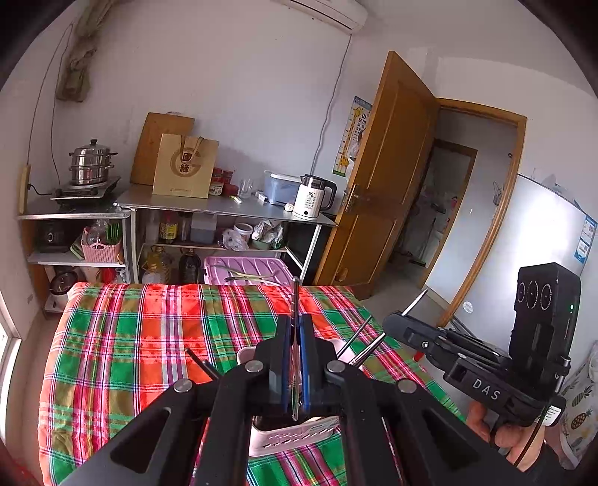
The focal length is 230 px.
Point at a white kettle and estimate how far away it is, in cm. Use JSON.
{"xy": [310, 196], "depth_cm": 121.3}
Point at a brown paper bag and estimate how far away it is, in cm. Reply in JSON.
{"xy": [185, 162], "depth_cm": 99.2}
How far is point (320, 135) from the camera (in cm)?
150.4
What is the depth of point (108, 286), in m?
0.403
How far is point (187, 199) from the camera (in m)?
1.068
